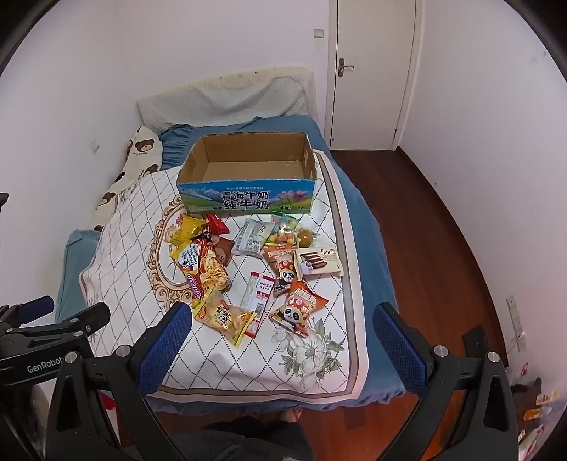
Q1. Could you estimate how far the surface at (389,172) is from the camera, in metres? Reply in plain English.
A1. The depth of the surface at (389,172) is 1.922 m.

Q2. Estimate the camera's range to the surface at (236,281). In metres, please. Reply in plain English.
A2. In camera coordinates, the surface at (236,281) has a depth of 0.493 m.

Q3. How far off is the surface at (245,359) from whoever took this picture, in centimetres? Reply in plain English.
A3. The camera sees the surface at (245,359) at a depth of 41.4 cm.

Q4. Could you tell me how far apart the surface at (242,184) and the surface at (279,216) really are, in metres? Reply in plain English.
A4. From the surface at (242,184) to the surface at (279,216) it is 0.136 m.

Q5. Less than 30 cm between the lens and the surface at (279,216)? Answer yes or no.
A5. no

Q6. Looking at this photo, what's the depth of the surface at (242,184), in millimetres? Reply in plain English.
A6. Seen from the camera, the surface at (242,184) lies at a depth of 493 mm.

